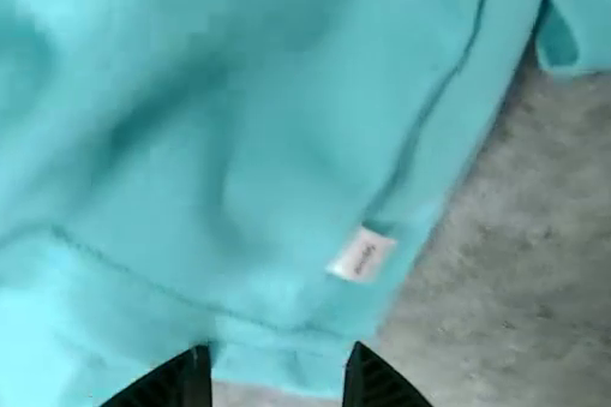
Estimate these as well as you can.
will need to grip the white label, how wide is it
Answer:
1.4 centimeters
Camera distance of the white label?
[a] 13.8 centimeters
[b] 2.9 centimeters
[c] 6.3 centimeters
[d] 1.3 centimeters
Answer:
a
